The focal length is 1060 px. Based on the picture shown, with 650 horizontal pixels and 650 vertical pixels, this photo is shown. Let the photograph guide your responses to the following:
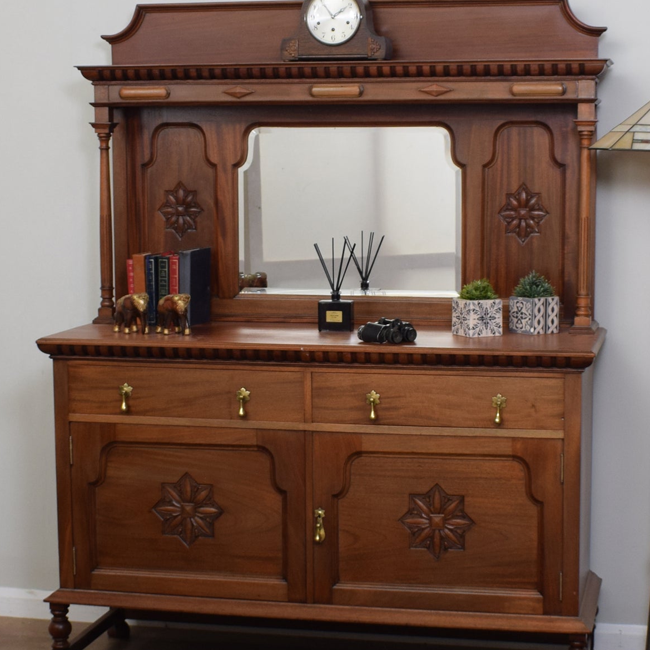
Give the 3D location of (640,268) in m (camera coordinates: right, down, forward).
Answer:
(0.98, -0.18, 3.30)

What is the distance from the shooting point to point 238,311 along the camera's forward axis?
3.47 metres

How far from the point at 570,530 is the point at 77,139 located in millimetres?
2030

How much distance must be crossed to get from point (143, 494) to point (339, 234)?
101 cm

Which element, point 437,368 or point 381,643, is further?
point 381,643

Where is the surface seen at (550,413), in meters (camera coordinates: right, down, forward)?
(0.61, 0.24, 2.85)

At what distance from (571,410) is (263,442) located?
0.86 meters

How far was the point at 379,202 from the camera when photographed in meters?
3.35

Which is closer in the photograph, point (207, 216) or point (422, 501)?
point (422, 501)

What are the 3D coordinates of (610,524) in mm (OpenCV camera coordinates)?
(918, 639, 3396)

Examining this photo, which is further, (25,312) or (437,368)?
(25,312)

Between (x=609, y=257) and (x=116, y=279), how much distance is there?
1.58 metres

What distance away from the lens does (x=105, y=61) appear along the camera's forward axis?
3.53 metres

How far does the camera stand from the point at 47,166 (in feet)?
11.9

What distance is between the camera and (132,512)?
314 centimetres

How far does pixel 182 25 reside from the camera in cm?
341

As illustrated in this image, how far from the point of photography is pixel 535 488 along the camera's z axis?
2.88 metres

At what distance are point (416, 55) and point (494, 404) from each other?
113 cm

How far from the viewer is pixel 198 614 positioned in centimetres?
367

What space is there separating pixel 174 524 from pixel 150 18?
160 centimetres

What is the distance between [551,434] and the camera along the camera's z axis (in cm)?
285
